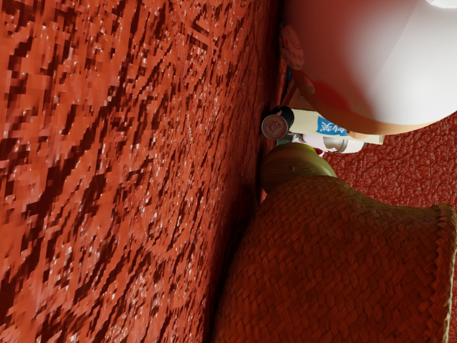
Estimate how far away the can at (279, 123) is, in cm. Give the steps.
Edge pixels: (277, 106), (277, 140)
True span ≈ 4.0 cm
Apparent span = 140 - 106 = 34 px
Focal length ≈ 570 px
Distance = focal length · true span / apparent span = 570 · 4.0 / 34 = 67.1 cm
